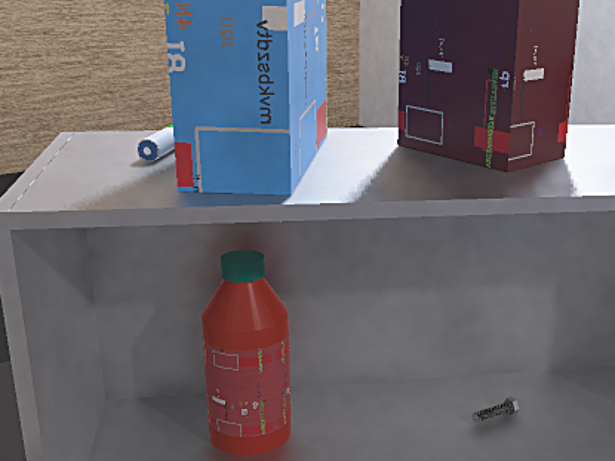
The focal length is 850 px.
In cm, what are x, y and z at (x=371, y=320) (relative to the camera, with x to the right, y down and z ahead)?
(5.2, 7.4, 68.4)

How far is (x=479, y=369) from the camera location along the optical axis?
27.82 inches

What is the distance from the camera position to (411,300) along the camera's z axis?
68.1 cm

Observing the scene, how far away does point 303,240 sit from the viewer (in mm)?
658

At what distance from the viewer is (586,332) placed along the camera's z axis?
0.704m

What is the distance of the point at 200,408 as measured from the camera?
67.1 cm

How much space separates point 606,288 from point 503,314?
92mm

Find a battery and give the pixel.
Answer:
[156,144]

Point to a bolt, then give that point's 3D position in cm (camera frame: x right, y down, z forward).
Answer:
[498, 409], at (14.7, 13.8, 63.7)

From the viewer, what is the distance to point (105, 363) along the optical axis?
678 mm

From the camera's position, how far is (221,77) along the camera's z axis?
0.449m

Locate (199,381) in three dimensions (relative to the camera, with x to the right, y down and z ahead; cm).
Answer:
(-8.6, 12.2, 68.9)

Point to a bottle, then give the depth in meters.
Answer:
(246, 359), 0.582 meters

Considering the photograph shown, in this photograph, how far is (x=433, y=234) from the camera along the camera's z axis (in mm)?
665
